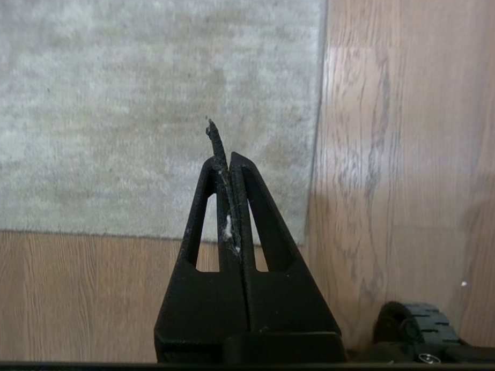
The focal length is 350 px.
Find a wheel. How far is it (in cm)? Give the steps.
Position in the image: (411, 323)
Edges: (376, 322), (448, 324)
Apparent size = sqrt((448 - 376)^2 + (324 - 322)^2) = 72 px
Actual size: about 10.8 cm
Distance = focal length * actual size / apparent size = 350 * 10.8 / 72 = 52.5 cm
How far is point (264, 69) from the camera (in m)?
0.56
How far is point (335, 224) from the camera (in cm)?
58.8
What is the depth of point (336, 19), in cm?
56.7
